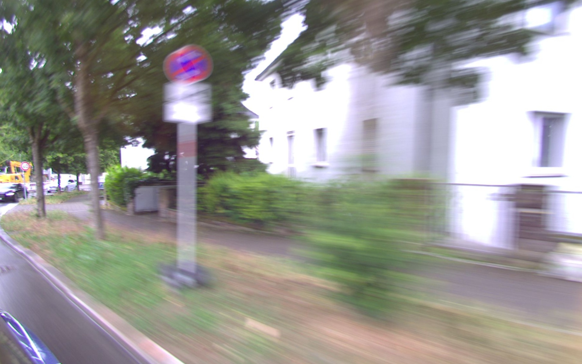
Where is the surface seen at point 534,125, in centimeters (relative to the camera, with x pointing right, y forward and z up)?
(535, 723, 121)

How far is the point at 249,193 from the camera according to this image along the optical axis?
342 inches

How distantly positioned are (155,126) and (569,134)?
1139 centimetres

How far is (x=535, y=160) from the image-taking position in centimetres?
737

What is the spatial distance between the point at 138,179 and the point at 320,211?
10.0 m

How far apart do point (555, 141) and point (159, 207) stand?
45.2 feet

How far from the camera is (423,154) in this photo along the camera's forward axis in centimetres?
703

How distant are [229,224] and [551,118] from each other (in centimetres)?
847

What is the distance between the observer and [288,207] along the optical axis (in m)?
7.92

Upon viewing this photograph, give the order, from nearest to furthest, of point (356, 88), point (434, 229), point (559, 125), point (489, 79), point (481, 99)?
point (356, 88), point (489, 79), point (481, 99), point (434, 229), point (559, 125)

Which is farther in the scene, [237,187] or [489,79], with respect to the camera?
[237,187]

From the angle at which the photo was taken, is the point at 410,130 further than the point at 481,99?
Yes

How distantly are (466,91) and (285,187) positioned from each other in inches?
171

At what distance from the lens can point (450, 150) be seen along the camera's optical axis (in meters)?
6.51

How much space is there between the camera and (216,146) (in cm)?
1057

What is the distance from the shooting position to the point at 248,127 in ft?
35.2

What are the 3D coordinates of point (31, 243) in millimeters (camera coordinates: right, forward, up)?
(-5999, 7340, -1390)

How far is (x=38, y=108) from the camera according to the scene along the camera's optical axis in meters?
7.69

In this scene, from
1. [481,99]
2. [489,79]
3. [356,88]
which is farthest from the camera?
[481,99]

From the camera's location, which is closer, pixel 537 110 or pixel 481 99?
pixel 481 99

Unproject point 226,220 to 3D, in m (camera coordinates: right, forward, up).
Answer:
(-1.87, 9.24, -1.09)

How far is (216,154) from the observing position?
1053 centimetres

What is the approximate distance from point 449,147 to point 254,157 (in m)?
7.79
